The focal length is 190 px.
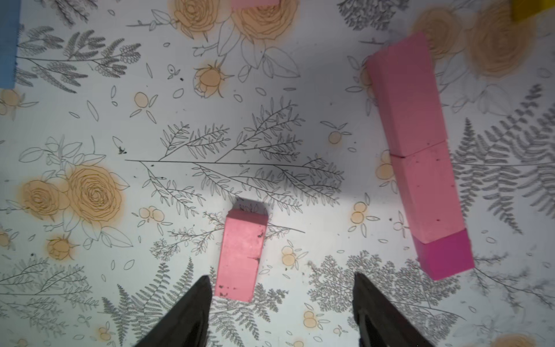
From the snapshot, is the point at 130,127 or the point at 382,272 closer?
the point at 130,127

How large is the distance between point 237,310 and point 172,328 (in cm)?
11.6

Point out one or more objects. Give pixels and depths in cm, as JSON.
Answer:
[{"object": "magenta cube", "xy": [445, 255], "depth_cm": 13.5}, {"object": "lone pink brick", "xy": [242, 258], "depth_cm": 13.8}]

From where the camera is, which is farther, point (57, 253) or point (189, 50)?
point (57, 253)

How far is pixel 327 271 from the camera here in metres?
0.156

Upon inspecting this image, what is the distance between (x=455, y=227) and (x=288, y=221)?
0.370 ft

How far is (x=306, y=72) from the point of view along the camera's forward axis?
126 millimetres

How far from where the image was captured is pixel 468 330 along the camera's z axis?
167 millimetres

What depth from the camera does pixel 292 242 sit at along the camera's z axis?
152 mm

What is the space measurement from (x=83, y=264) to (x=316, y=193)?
19.5 centimetres

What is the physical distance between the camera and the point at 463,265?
0.136m

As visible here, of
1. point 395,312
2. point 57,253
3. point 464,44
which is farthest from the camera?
point 57,253

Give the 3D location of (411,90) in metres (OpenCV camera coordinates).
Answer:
(0.077, -0.046, 0.114)

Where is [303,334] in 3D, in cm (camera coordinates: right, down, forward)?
(2.1, 13.0, 17.0)

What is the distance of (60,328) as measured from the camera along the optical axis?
0.172 m

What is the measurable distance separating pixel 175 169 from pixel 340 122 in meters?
0.120

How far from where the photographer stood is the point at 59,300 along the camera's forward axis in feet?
0.541

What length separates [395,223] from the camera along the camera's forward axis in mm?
147
